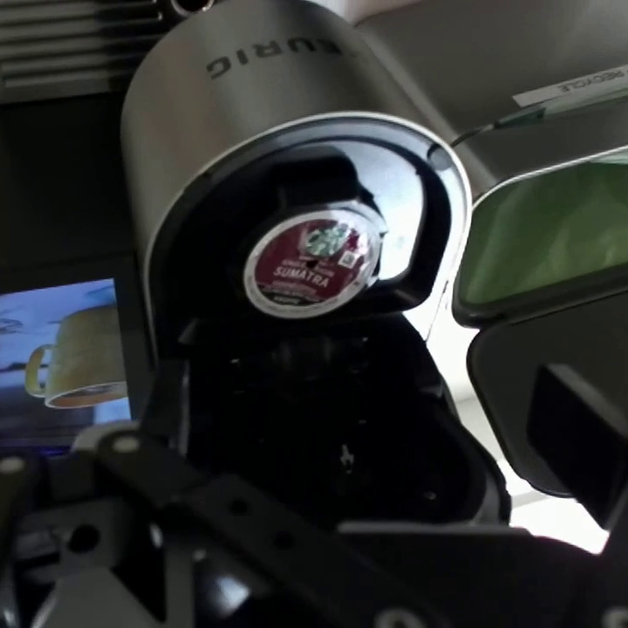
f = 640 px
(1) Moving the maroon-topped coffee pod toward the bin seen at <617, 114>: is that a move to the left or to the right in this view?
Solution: right
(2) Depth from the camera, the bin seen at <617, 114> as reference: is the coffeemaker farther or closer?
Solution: closer
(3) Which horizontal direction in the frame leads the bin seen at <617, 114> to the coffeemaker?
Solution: left
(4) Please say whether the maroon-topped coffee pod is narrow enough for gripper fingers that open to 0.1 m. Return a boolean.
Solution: true
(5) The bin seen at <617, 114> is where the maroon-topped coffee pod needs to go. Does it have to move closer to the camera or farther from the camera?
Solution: farther
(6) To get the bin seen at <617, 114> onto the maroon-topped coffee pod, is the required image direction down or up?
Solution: down
